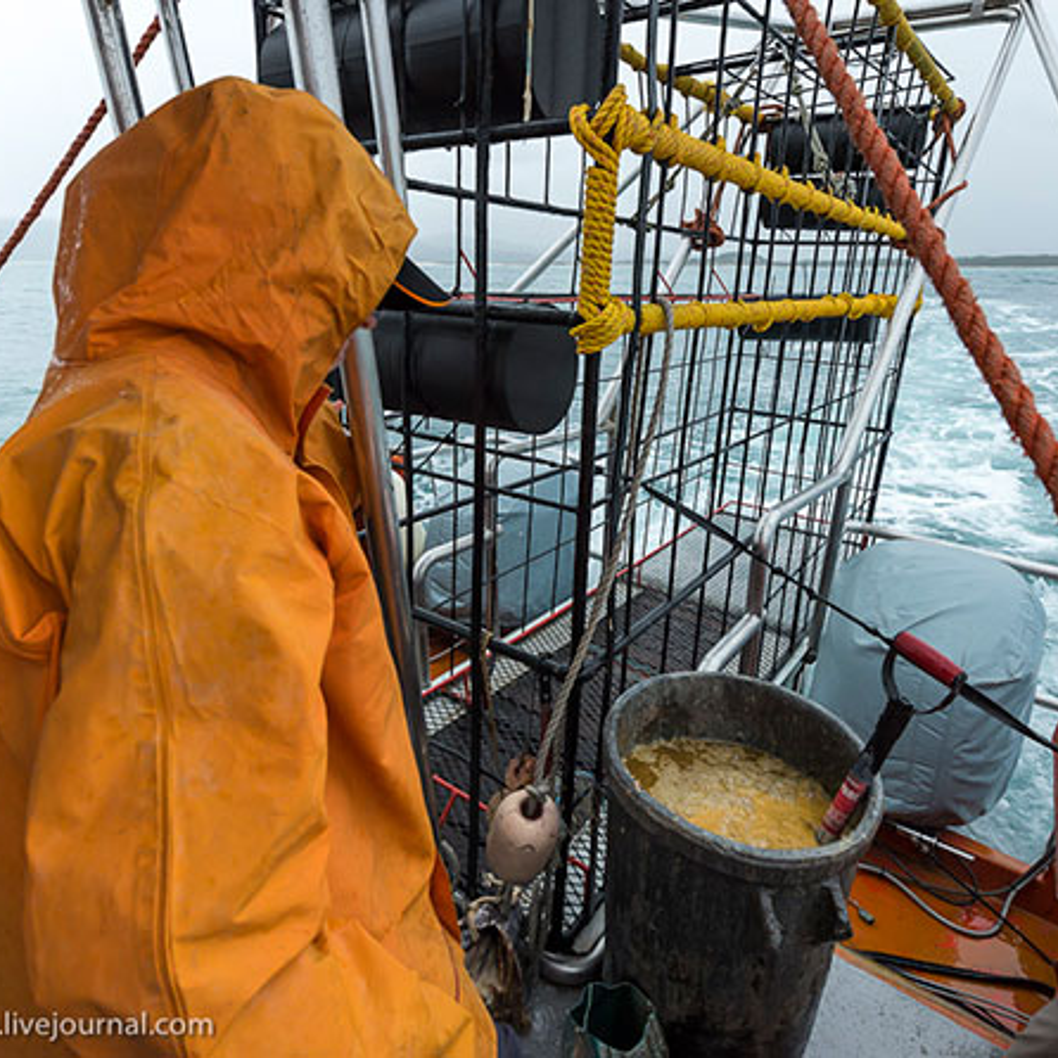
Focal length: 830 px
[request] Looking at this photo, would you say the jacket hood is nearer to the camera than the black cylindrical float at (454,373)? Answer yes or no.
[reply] yes
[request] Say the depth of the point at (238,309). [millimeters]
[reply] 772 millimetres
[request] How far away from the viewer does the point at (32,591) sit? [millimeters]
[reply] 717 millimetres
